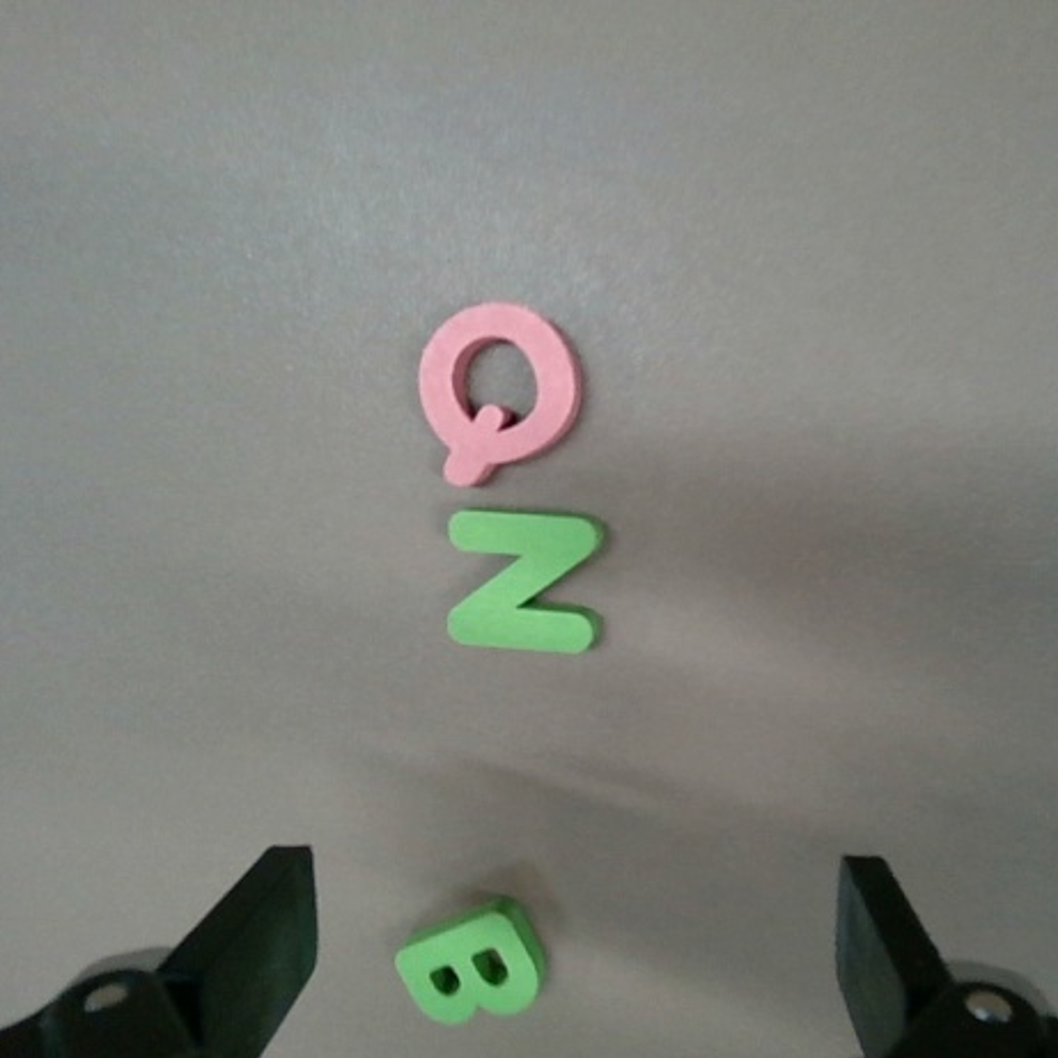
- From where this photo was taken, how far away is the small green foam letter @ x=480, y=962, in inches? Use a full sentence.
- The estimated depth of the small green foam letter @ x=480, y=962 from the camera is 8.3 in.
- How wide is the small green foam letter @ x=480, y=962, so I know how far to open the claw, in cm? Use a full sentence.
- The width across the small green foam letter @ x=480, y=962 works out to 3.3 cm.
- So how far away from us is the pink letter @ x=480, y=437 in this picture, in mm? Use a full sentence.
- The pink letter @ x=480, y=437 is at a depth of 187 mm.
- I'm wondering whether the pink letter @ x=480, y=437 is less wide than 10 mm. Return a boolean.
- false
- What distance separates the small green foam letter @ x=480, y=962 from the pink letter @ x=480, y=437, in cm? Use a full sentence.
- Taking depth into account, the small green foam letter @ x=480, y=962 and the pink letter @ x=480, y=437 are 12.3 cm apart.
